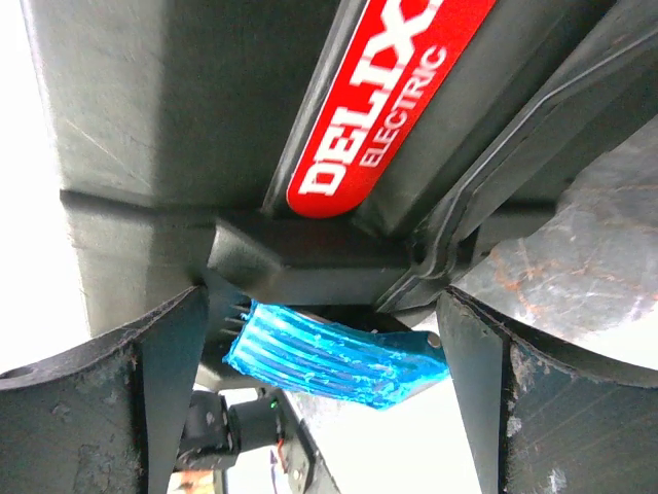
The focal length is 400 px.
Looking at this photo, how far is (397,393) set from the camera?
172mm

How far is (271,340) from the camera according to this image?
6.02 inches

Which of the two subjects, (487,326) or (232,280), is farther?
(232,280)

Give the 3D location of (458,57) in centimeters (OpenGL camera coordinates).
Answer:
(2.8, 4.1, -8.6)

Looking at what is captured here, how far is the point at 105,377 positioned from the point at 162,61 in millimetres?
63

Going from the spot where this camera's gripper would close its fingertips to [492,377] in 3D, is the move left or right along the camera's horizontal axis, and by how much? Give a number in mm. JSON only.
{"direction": "right", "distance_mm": 44}

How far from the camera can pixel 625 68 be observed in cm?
8.2

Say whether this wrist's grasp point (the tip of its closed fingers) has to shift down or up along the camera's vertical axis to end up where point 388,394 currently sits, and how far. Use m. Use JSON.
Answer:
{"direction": "down", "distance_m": 0.045}

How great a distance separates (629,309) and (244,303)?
6.44 inches

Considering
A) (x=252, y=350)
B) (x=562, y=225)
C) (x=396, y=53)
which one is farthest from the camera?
(x=562, y=225)

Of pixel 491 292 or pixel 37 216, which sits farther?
pixel 37 216

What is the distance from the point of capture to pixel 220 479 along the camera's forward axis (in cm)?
72.7

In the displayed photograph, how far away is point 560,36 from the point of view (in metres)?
0.08

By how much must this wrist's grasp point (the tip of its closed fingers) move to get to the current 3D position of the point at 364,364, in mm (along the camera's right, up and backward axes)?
(16, -27, -5)

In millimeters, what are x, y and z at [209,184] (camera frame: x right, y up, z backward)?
(-31, 16, -104)

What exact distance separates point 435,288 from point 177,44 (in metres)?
0.12

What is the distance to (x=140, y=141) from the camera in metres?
0.09

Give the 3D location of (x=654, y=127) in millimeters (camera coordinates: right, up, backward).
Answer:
(132, 49, -161)

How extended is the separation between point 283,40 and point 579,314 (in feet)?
0.61

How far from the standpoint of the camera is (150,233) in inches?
4.33

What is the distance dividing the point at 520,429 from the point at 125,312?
0.13 metres

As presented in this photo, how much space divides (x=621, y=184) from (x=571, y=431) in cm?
14.6

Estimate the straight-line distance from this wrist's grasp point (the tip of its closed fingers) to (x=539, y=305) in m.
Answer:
0.13

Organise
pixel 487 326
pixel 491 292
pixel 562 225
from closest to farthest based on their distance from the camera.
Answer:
pixel 487 326, pixel 562 225, pixel 491 292

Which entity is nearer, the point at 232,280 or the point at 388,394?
the point at 232,280

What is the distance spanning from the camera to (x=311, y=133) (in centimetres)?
9.5

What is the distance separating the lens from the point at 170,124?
8.7cm
